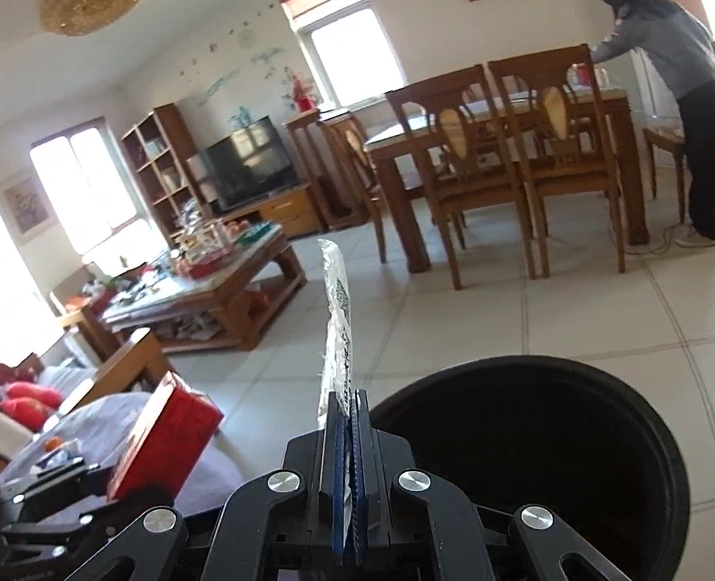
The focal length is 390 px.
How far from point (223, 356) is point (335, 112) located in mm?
2397

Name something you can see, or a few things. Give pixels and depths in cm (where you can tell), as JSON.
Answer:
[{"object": "clear plastic wrapper", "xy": [341, 325]}, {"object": "bin", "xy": [527, 458], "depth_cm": 34.6}, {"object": "carton", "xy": [167, 439], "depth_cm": 22.2}, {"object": "person", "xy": [679, 98]}, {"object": "coffee table", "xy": [211, 293], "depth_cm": 203.7}]

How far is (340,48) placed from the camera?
3302 mm

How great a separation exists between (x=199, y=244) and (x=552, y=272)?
7.563 ft

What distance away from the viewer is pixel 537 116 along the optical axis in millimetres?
1464

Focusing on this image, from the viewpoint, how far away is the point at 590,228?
6.480ft

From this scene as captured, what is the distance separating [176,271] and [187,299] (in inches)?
22.64

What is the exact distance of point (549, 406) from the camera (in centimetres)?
32.7

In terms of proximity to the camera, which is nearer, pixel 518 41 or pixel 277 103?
pixel 518 41

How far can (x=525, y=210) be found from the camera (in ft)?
5.709

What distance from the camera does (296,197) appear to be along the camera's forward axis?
3.614 metres

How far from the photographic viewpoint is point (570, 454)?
0.309 metres

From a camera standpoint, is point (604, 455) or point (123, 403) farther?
point (123, 403)

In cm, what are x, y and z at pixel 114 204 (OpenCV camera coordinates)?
(-294.8, -110.1, 403.8)

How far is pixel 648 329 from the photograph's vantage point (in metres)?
1.180

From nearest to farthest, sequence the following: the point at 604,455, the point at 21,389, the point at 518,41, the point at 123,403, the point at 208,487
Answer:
the point at 604,455 < the point at 208,487 < the point at 123,403 < the point at 21,389 < the point at 518,41

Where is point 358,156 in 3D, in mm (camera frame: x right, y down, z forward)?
(12, -867, 2441)

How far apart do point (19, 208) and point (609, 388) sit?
458.6 cm
